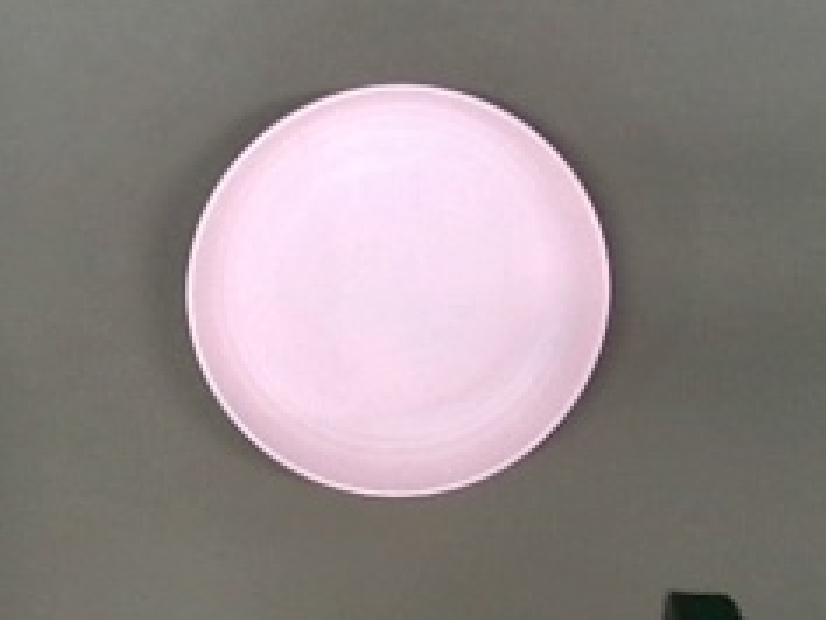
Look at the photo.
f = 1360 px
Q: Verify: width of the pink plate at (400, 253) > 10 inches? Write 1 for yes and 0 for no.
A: 0
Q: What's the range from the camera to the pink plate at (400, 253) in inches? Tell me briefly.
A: It's roughly 26 inches from the lens.
